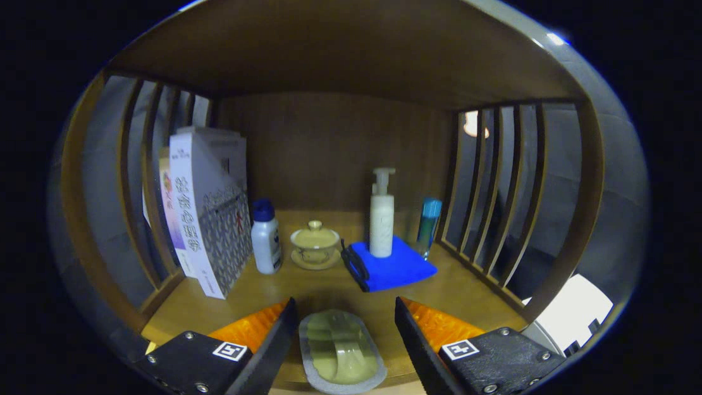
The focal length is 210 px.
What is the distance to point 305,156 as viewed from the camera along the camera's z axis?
39.7 cm

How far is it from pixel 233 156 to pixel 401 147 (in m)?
0.323

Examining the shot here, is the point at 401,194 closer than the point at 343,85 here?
No

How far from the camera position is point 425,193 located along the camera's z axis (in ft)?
1.484

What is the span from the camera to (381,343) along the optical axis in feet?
0.579

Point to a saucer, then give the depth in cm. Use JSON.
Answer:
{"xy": [324, 265], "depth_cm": 32.4}

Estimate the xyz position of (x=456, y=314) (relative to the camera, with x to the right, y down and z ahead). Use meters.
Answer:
(0.150, 0.182, 0.216)

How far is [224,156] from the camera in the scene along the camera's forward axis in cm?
24.9

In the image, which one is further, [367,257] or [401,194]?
[401,194]

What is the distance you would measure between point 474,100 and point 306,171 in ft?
1.223

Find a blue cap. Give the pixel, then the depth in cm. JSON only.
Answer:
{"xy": [264, 211], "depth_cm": 28.1}

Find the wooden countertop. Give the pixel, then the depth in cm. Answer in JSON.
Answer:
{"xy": [327, 290], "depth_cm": 27.8}

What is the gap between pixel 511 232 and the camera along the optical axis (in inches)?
30.66

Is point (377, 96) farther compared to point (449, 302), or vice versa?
point (377, 96)

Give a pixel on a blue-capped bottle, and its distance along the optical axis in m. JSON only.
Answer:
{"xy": [427, 228], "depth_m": 0.361}

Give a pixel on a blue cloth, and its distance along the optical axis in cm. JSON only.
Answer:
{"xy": [392, 268], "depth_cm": 31.8}

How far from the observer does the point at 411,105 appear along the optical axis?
39.9cm

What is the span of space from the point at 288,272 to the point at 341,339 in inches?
8.10

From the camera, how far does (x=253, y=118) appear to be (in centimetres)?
36.1

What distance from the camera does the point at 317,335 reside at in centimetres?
15.0

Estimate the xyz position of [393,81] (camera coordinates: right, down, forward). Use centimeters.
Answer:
(7.1, -22.5, 29.3)

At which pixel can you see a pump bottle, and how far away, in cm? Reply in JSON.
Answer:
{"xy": [382, 216], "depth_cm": 35.3}

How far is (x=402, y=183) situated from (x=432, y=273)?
0.736ft
